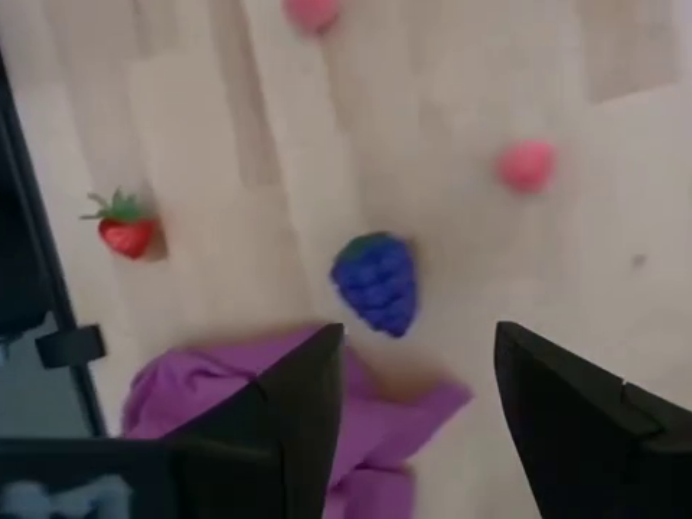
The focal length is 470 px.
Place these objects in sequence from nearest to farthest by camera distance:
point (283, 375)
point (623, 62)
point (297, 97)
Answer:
point (283, 375) → point (623, 62) → point (297, 97)

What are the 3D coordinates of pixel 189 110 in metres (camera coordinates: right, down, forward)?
(-0.103, -0.098, 0.313)

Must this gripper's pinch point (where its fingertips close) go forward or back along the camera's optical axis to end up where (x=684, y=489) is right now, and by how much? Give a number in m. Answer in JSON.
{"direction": "back", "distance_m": 0.062}

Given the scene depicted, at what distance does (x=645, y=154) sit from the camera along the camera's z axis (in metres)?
0.250

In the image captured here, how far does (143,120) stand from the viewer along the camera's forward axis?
32.2 cm

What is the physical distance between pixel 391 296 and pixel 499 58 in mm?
149

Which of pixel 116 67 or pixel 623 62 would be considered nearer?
pixel 623 62

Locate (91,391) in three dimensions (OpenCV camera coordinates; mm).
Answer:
(-196, 102, 369)

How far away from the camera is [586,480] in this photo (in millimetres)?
66

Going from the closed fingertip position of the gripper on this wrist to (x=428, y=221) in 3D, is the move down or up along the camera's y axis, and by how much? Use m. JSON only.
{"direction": "up", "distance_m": 0.043}

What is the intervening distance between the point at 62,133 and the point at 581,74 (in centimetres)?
34.2

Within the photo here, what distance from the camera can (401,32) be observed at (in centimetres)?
27.3

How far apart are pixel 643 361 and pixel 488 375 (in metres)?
0.091

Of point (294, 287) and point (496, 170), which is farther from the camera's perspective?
point (294, 287)

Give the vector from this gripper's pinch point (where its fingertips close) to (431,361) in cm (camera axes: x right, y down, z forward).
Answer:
(3.8, 4.6, 19.0)

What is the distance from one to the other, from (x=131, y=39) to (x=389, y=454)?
32.0 cm

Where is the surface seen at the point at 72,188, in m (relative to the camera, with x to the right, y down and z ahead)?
(-0.195, -0.051, 0.343)

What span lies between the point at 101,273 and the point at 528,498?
33.5 cm

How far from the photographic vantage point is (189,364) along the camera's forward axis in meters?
0.312

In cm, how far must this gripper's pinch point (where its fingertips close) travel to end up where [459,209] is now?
18.6

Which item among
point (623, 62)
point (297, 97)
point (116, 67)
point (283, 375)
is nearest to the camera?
point (283, 375)

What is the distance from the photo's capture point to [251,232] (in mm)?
315

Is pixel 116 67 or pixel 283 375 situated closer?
pixel 283 375

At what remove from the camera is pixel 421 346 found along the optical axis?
0.978ft

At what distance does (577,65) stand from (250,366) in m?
0.267

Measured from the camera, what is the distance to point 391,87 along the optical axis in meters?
0.279

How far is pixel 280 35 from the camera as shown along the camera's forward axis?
0.291 m
